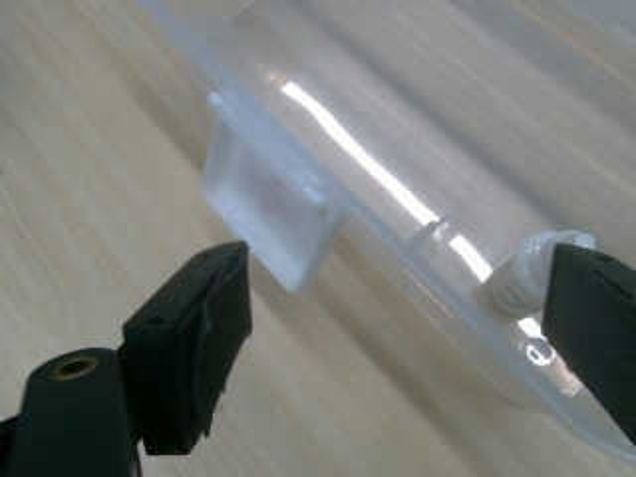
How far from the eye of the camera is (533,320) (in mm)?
207

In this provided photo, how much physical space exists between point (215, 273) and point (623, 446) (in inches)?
8.26

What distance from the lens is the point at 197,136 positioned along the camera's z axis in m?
0.27

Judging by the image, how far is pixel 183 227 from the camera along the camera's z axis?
10.16 inches

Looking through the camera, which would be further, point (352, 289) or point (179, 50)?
point (179, 50)

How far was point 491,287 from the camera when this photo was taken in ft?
0.70

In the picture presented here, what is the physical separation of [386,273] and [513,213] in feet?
0.25

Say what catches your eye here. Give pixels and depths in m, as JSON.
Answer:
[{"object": "latch", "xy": [267, 209], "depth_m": 0.187}]

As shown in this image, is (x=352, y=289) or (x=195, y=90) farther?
(x=195, y=90)

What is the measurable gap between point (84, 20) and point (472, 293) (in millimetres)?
316

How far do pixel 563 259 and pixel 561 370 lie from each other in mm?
143

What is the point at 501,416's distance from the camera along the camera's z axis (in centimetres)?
20.0

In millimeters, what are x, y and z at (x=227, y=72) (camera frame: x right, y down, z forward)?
(-57, -105, 280)

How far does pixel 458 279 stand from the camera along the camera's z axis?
220 millimetres

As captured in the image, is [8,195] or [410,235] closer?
[410,235]

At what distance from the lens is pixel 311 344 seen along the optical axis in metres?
0.23

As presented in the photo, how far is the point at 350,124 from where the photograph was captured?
0.26 meters

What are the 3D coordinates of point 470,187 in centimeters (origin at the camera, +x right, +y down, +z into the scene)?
(8.4, -2.8, 23.2)
